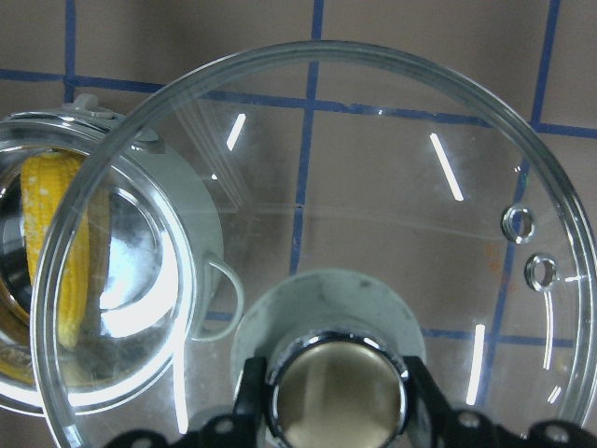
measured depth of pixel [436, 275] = 475 millimeters
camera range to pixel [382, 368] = 126 millimeters
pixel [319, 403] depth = 125 millimeters
